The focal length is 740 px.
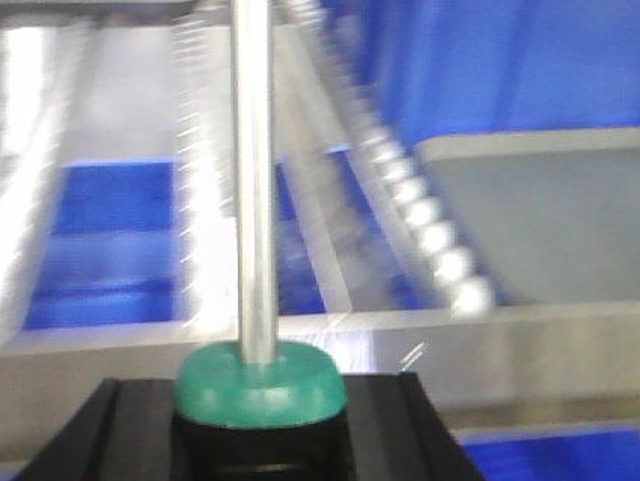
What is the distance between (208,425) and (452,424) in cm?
38.0

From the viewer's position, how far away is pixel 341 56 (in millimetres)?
814

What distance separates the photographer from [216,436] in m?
0.098

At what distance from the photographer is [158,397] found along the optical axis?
0.105 m

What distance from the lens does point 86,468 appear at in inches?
3.37

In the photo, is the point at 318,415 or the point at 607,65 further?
the point at 607,65

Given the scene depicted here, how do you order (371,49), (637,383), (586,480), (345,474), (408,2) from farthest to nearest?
(586,480) → (371,49) → (408,2) → (637,383) → (345,474)

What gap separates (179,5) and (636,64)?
2.084ft

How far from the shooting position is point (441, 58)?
613mm

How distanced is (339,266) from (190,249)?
102 millimetres

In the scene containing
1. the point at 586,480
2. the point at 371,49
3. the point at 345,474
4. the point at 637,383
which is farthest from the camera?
the point at 586,480

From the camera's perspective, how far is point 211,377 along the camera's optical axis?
104 millimetres

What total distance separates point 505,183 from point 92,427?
533mm

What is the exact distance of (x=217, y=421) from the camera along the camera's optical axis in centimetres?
9.8

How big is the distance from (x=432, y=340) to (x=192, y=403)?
33.5cm

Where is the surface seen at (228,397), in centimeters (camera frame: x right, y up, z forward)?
(-1.2, -2.1, 9.9)

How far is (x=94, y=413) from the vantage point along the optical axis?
9.9 centimetres

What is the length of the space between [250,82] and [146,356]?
0.310 metres

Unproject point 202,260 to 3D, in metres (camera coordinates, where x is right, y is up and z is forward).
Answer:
(-0.079, -0.013, 0.498)

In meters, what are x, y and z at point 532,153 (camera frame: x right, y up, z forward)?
(0.176, 0.073, 0.640)

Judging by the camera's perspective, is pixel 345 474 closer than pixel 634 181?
Yes

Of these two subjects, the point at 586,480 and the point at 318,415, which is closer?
the point at 318,415

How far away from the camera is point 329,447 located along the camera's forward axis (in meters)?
0.101
